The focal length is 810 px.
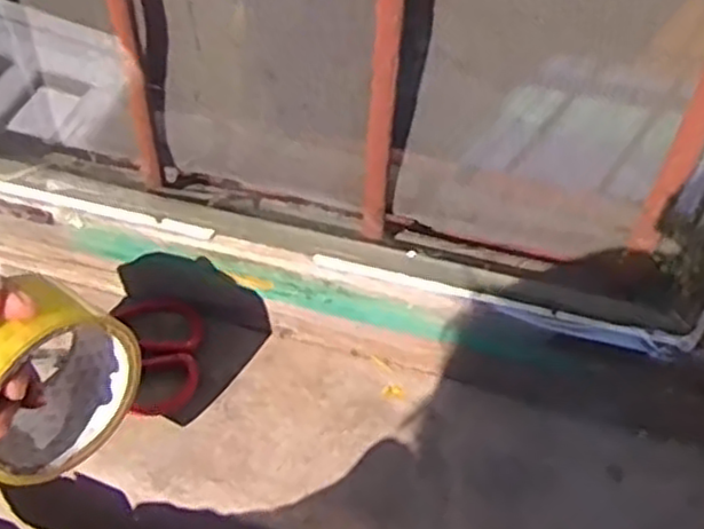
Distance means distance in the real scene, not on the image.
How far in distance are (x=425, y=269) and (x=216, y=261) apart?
0.425 feet

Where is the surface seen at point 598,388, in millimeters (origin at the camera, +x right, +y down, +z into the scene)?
(147, 74, 492)

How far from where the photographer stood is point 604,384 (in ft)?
1.597

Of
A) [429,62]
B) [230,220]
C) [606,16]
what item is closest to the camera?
[606,16]

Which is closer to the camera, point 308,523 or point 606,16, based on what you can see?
point 606,16

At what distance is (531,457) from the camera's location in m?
0.505

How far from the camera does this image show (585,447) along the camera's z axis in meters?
0.505

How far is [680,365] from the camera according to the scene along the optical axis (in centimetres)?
45.4

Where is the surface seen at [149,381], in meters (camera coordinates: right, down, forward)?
(-0.127, 0.073, 0.505)

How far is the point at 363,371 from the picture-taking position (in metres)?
0.529

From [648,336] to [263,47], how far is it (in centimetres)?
26.7

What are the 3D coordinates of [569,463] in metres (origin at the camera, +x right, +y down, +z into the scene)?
(0.132, 0.121, 0.502)

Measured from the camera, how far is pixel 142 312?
0.550 m

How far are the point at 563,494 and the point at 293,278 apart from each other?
0.206 m

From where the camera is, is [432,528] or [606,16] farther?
[432,528]

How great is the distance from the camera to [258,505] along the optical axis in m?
0.474

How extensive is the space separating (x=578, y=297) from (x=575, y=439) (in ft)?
0.331

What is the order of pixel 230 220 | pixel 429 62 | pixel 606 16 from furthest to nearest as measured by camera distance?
pixel 230 220 → pixel 429 62 → pixel 606 16

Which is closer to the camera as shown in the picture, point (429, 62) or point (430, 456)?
point (429, 62)

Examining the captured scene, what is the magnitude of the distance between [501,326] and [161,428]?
217mm

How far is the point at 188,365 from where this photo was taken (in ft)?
1.699

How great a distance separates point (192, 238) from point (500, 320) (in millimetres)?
192

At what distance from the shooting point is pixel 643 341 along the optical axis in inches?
17.80
